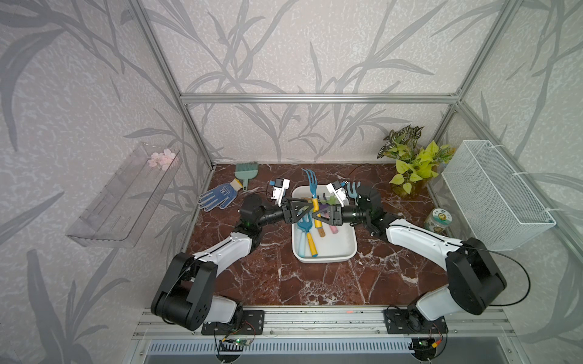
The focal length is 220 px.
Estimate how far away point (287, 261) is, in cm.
88.9
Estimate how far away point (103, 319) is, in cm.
63.1
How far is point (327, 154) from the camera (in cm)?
123.1
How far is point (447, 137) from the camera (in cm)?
107.4
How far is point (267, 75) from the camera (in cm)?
91.0
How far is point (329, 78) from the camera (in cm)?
92.1
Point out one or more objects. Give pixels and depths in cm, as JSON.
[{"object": "potted green plant", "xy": [416, 164], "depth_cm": 90.2}, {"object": "pink artificial flowers", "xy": [166, 160], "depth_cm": 76.9}, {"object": "blue dotted work glove", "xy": [225, 193], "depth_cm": 109.9}, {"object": "white wire mesh basket", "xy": [498, 222], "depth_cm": 94.4}]
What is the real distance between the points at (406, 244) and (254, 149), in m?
0.899
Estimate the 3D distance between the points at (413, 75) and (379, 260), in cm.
76.1
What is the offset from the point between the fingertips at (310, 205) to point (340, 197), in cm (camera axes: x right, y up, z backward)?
10.0, 2.6, 2.2
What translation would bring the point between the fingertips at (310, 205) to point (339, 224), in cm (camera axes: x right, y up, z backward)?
8.9, -5.3, 6.8
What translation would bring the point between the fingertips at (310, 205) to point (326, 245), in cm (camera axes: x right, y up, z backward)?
7.1, -18.5, -16.6
